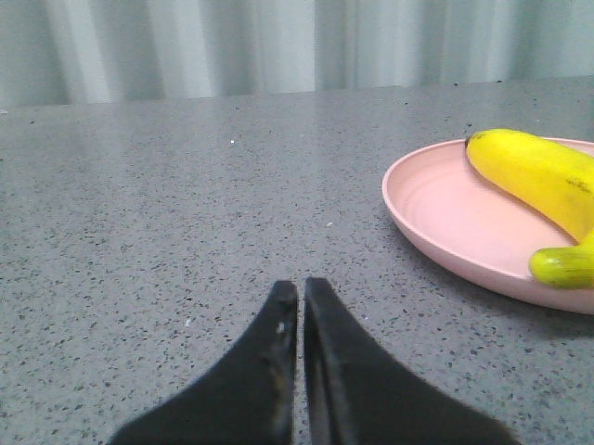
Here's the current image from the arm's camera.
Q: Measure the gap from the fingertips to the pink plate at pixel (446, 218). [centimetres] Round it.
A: 21
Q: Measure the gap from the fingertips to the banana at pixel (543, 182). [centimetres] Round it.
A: 22
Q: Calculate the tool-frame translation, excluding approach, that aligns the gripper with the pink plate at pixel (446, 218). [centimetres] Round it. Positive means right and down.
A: 10, 4
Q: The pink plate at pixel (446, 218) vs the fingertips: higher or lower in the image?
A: higher
